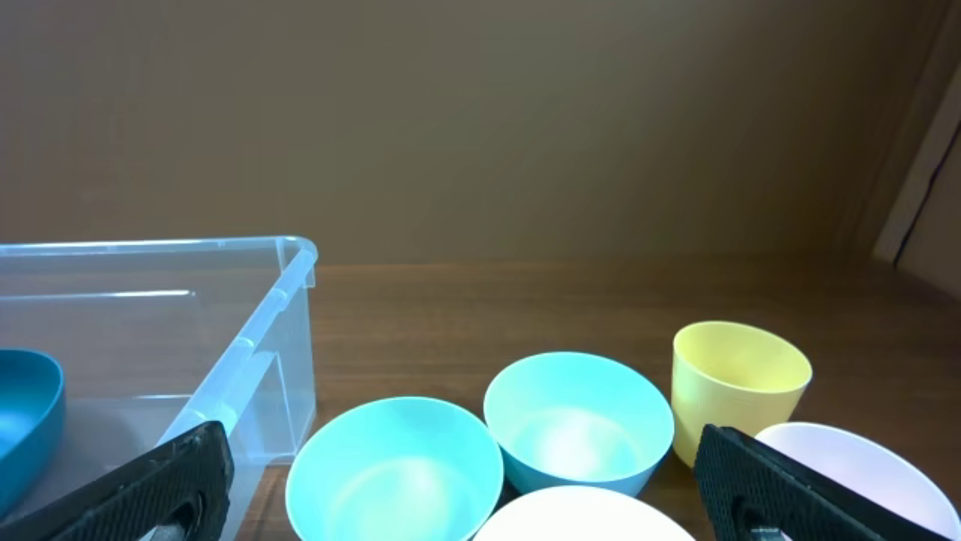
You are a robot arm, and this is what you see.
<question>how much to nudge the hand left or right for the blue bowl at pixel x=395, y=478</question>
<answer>It comes to 54mm to the left.</answer>
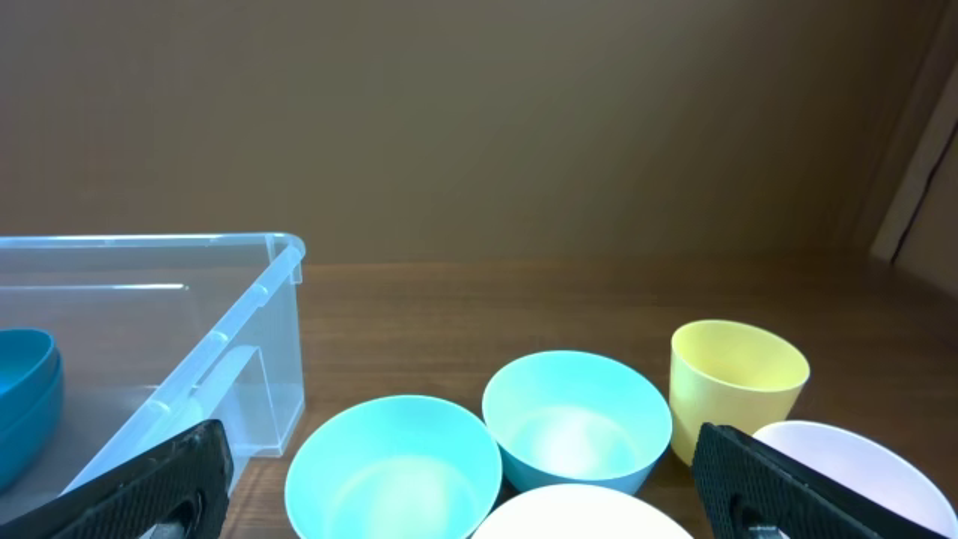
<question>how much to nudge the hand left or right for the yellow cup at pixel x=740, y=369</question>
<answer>It comes to 184mm to the right.</answer>
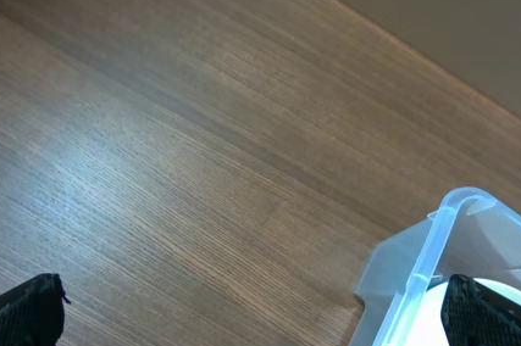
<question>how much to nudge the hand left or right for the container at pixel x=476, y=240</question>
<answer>It comes to 185mm to the right.</answer>
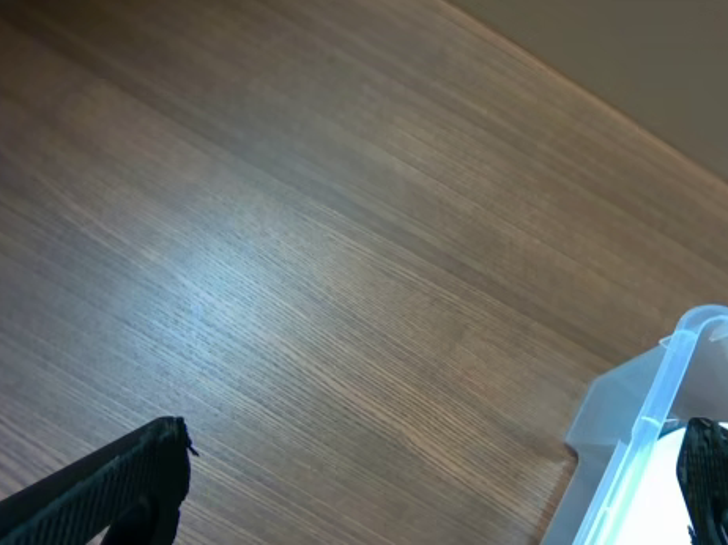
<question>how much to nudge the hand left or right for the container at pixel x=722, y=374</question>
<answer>It comes to 184mm to the right.</answer>
